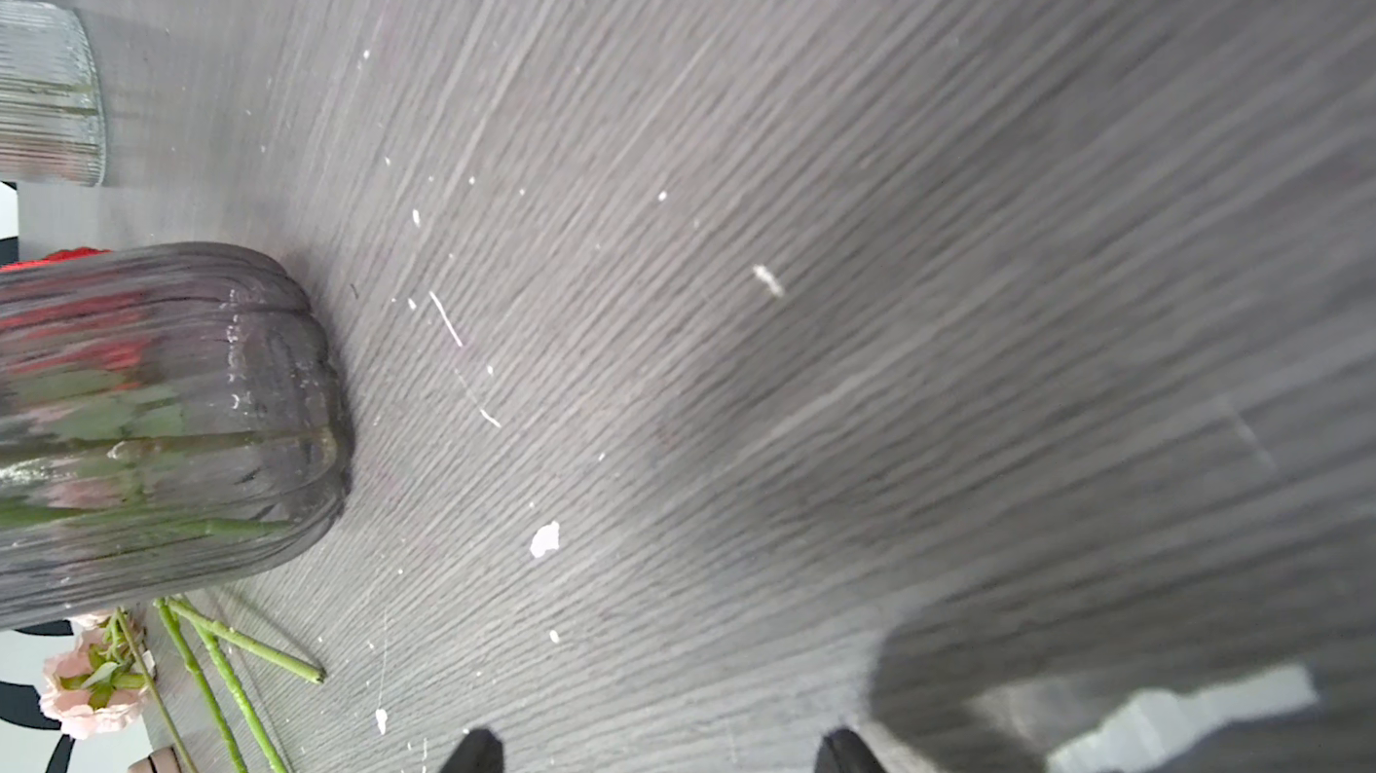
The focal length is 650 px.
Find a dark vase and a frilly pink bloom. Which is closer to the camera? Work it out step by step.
Dark vase: pixel (58, 439), depth ≈ 16.0 cm
Frilly pink bloom: pixel (65, 703), depth ≈ 51.3 cm
Comparison: 16.0 < 51.3
Closer to the camera: dark vase
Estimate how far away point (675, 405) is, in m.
0.115
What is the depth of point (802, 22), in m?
0.087
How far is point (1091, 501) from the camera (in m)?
0.075
